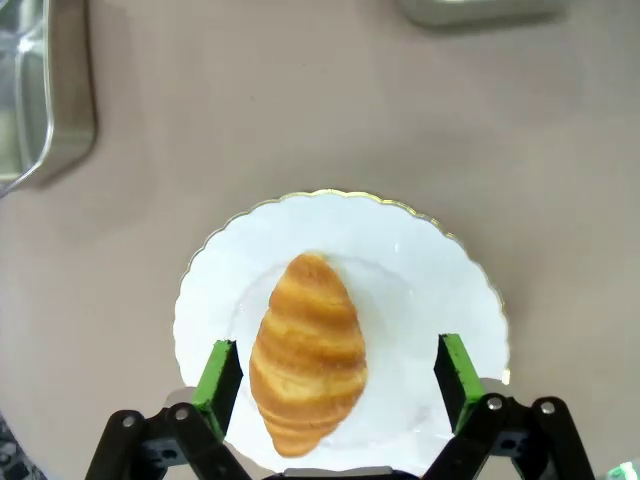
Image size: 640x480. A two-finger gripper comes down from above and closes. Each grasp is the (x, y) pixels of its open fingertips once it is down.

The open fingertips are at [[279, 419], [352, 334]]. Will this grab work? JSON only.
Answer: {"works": false, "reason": "slips"}

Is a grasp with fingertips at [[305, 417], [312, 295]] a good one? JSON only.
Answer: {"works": false, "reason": "too_narrow"}

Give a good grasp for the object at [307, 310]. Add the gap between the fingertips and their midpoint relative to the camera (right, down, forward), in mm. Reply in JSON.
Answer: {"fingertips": [[245, 364], [386, 375]], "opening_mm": 90, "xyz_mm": [-5, 76, 213]}

